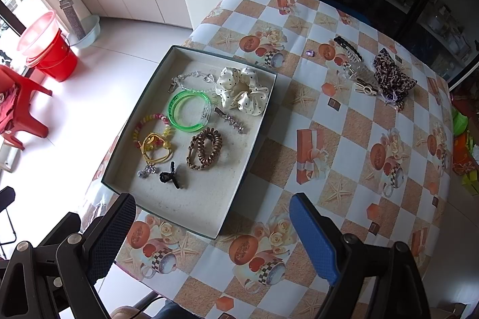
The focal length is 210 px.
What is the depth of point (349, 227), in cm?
27.6
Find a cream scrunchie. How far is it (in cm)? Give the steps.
Pixel: (238, 88)
Edge pixels: (216, 83), (268, 95)
Apparent span = sqrt((268 - 216)**2 + (95 - 83)**2) = 53 px
Actual span ~ 9.2 cm
Distance from the camera = focal length * actual span / apparent span = 210 * 9.2 / 53 = 36.5 cm
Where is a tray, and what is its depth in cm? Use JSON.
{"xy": [199, 206], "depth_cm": 31.8}
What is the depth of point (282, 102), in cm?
35.8
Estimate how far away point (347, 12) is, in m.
0.64
